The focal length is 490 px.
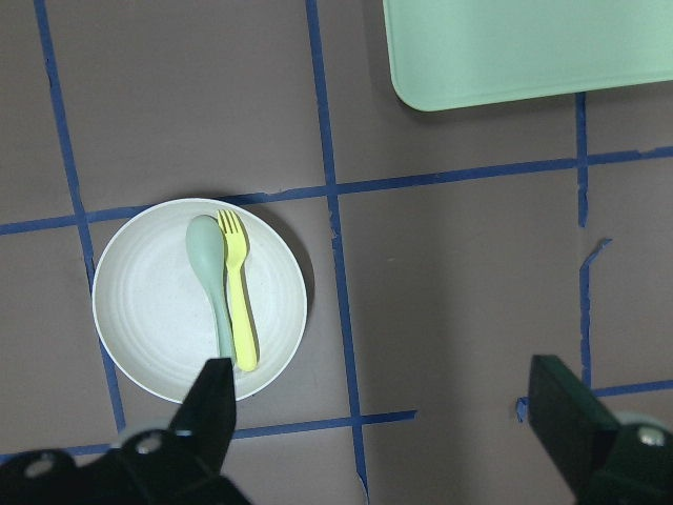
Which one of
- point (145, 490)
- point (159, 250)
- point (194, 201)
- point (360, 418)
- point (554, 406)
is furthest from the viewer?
point (360, 418)

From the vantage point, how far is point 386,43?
17.49 inches

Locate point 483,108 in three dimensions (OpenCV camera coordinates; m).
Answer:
(0.128, -0.131, 0.455)

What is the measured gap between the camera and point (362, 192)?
0.47 m

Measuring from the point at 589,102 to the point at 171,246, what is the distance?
0.41 metres

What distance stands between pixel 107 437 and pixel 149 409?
0.175 ft

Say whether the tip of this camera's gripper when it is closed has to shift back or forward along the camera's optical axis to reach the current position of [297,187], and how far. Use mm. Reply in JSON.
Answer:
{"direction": "forward", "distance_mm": 307}

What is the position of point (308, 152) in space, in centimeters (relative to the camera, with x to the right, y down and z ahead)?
(-3.4, -9.2, 46.0)

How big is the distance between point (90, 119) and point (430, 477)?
19.18 inches

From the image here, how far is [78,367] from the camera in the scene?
0.49 m

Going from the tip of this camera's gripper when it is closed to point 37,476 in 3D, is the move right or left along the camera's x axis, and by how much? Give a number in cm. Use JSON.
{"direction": "left", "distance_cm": 6.8}

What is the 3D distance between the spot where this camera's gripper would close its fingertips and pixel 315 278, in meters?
0.33

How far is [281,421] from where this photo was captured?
0.50m

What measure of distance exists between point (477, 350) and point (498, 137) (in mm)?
210

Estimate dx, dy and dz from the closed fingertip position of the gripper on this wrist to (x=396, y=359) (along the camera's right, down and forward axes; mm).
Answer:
(41, 70, 336)

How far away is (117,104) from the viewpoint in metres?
0.45

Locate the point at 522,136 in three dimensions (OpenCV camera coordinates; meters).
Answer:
(0.166, -0.107, 0.460)

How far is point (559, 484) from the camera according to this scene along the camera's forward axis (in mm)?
522

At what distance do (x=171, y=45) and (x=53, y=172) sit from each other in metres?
0.16

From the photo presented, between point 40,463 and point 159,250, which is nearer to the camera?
point 40,463

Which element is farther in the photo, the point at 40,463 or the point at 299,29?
the point at 299,29

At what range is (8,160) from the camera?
454mm

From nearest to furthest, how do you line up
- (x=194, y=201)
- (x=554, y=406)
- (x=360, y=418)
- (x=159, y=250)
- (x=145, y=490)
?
1. (x=145, y=490)
2. (x=554, y=406)
3. (x=194, y=201)
4. (x=159, y=250)
5. (x=360, y=418)

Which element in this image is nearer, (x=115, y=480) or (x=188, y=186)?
(x=115, y=480)

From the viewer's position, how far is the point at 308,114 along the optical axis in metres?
0.45

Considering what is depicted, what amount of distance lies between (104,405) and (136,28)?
1.199ft

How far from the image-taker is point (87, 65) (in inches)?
17.38
